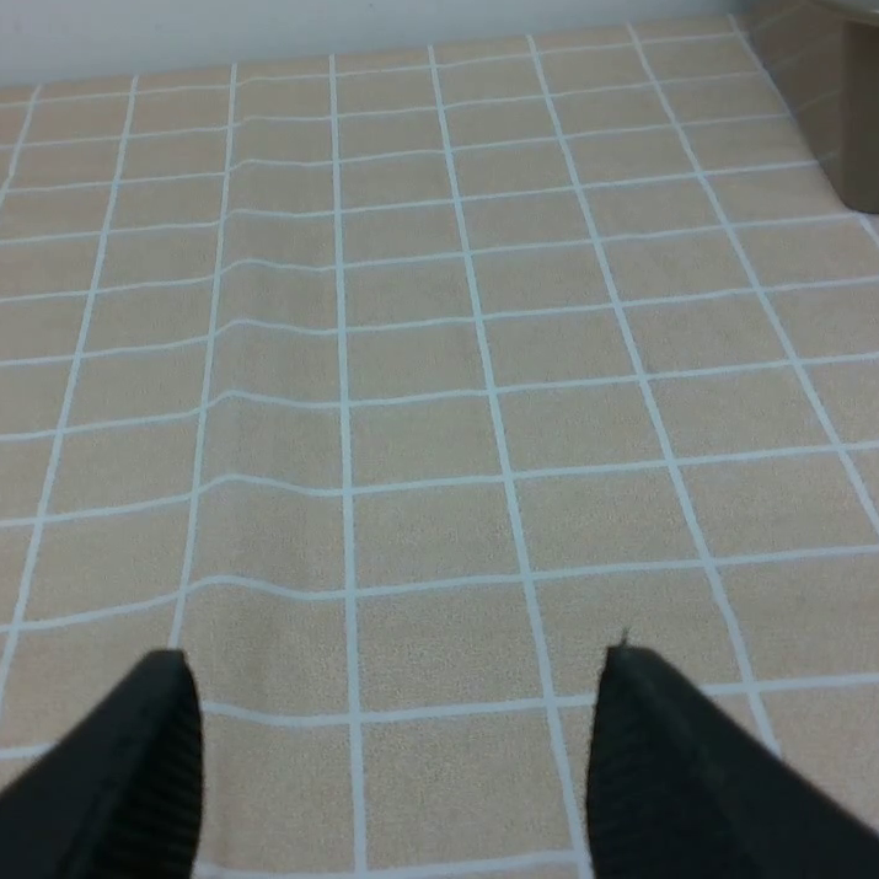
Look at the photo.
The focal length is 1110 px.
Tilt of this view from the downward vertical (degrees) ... 47°
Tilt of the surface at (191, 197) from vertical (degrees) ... 90°
